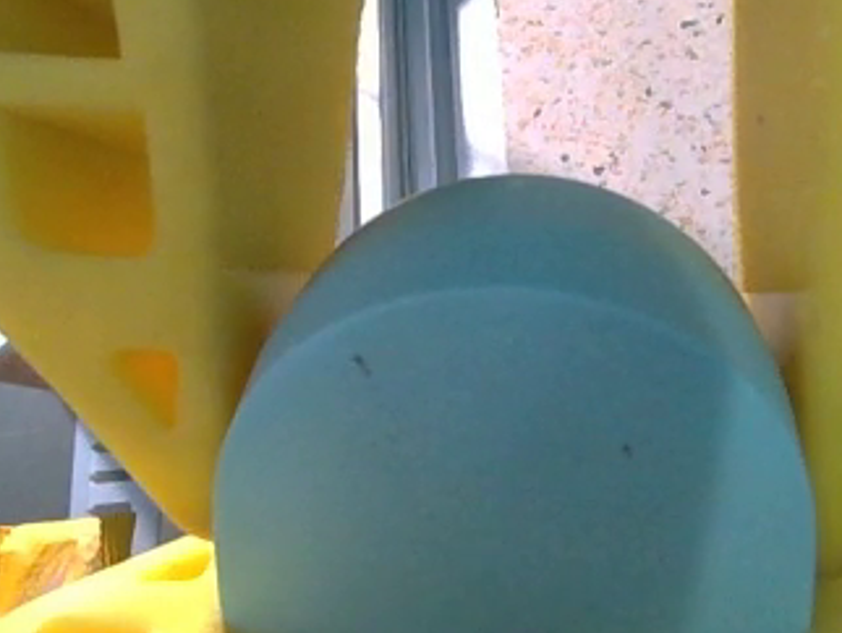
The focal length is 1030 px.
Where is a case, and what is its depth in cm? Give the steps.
Position in the image: (513, 555)
Edges: (218, 495), (809, 495)
Size in the image = 809 - 218 = 591 px
Real size: about 3.7 cm
Depth = focal length * real size / size in the image = 1030 * 3.7 / 591 = 6.4 cm
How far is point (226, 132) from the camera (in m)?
0.07
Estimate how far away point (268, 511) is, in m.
0.06
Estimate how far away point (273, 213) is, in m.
0.08
